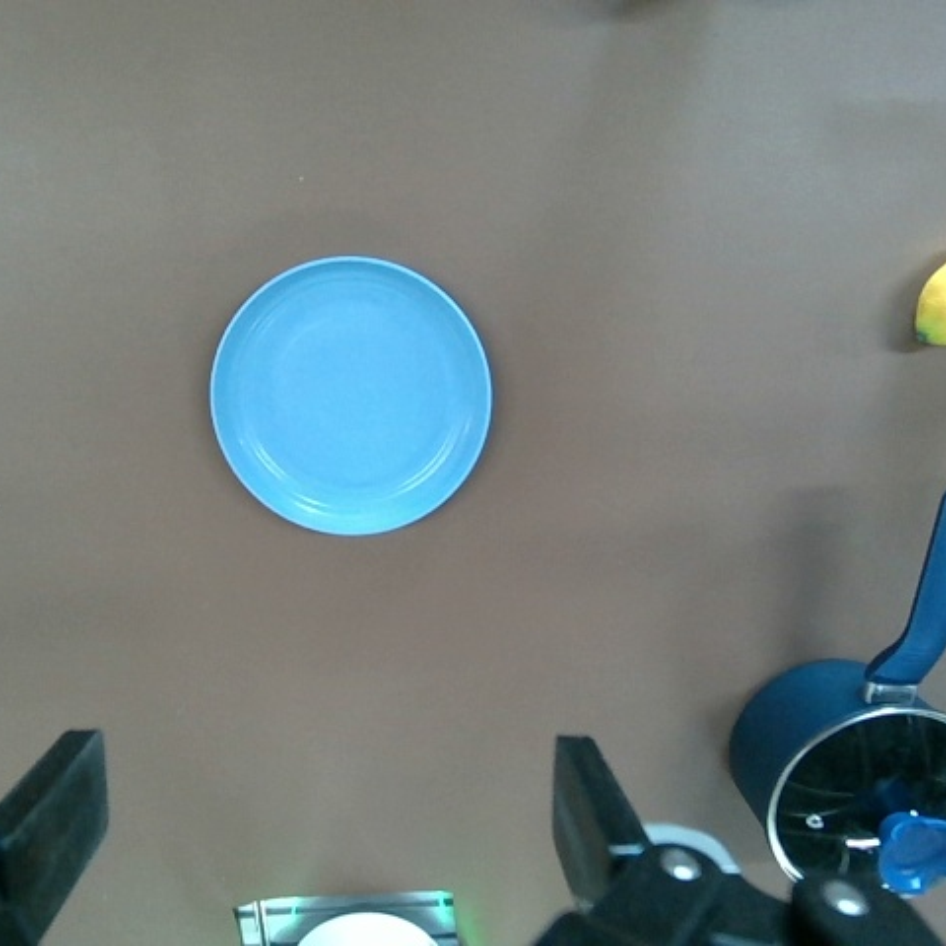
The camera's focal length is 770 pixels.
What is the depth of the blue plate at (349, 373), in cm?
55.4
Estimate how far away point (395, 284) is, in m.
0.533
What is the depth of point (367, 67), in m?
0.505
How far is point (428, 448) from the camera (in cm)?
56.7
